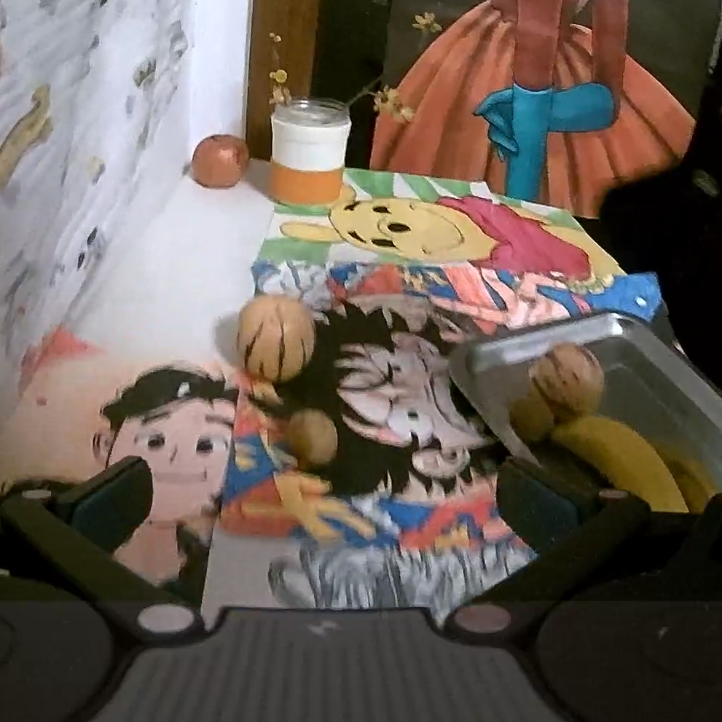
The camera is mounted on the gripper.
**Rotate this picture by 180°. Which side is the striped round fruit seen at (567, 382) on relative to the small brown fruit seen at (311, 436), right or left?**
left

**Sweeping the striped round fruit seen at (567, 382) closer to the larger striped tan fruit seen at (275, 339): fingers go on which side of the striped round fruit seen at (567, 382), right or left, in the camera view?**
right

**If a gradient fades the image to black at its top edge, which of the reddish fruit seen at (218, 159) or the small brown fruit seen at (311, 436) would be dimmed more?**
the reddish fruit

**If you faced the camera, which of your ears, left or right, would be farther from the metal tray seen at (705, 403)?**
right

